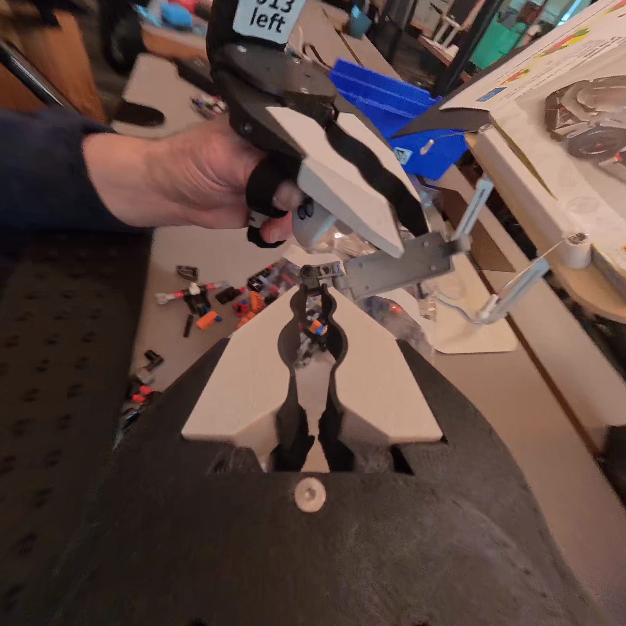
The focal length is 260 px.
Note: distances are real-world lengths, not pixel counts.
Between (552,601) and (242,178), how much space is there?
19.4 centimetres

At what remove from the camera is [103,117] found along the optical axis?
64.3cm

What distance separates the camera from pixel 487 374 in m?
0.346

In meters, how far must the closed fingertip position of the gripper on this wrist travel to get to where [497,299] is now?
0.312

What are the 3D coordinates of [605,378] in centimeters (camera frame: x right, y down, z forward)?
(45.7, 10.2, 41.1)

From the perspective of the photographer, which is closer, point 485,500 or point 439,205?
point 485,500

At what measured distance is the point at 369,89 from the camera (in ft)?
2.036

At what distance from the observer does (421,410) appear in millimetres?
70

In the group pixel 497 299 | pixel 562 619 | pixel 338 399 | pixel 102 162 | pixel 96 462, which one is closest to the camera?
pixel 562 619

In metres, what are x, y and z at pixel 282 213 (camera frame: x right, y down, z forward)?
(-0.019, -0.064, 0.168)

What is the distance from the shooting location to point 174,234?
0.320m

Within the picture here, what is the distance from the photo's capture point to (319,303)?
289 millimetres

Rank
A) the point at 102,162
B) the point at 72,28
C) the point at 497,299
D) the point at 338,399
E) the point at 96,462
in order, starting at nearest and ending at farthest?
the point at 338,399 < the point at 96,462 < the point at 102,162 < the point at 497,299 < the point at 72,28

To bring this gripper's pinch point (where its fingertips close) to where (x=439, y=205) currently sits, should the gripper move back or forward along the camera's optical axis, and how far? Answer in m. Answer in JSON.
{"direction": "forward", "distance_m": 0.413}

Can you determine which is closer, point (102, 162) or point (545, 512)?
point (102, 162)

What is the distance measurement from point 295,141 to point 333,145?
4.9 centimetres

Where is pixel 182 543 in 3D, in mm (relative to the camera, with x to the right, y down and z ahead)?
(-21, 38, 43)

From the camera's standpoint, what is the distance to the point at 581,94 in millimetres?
264

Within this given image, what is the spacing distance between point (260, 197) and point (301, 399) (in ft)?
0.609

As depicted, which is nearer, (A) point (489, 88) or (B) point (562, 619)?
(B) point (562, 619)

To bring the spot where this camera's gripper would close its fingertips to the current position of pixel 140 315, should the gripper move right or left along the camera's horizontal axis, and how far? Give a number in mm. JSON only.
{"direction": "left", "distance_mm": 168}

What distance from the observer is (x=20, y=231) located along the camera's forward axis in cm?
24.7

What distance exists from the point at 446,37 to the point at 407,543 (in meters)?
3.668

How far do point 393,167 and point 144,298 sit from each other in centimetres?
25.6

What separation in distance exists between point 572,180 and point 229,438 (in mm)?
344

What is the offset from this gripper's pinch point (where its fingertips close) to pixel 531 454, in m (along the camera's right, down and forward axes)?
(0.248, 0.176, 0.146)

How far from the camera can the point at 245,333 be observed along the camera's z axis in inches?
3.78
